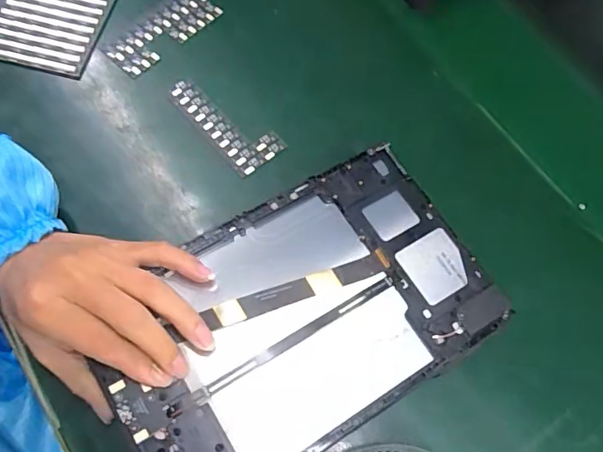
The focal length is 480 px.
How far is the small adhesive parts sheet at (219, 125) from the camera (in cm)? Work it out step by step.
Endpoints: (179, 80), (259, 168)
Physical size: about 9.3 cm
Size in pixels = sqrt((259 - 179)^2 + (168 - 80)^2) = 119 px
Depth = focal length * physical size / size in pixels = 480 * 9.3 / 119 = 37.5 cm
